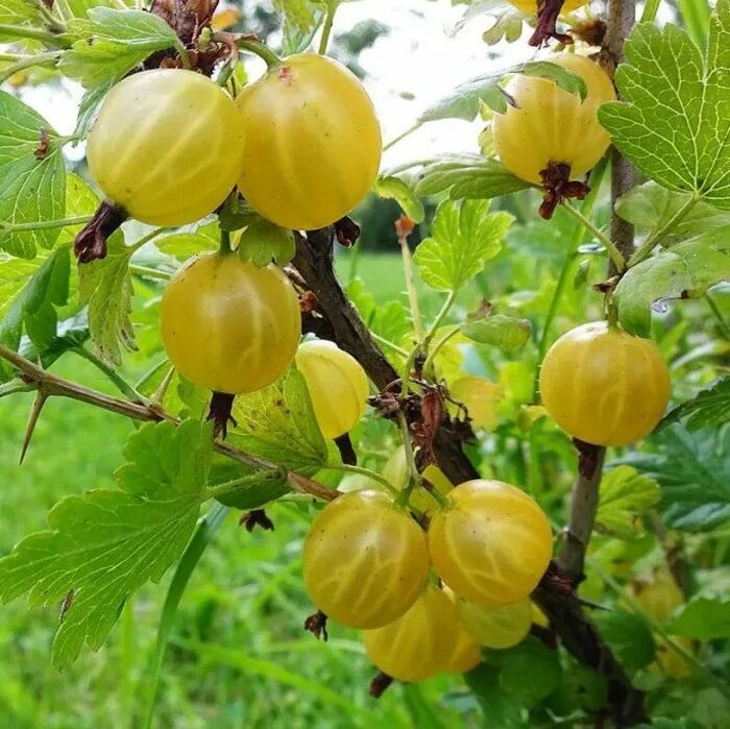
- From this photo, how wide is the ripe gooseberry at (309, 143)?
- 1.7 centimetres
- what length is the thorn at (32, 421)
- 1.1 centimetres
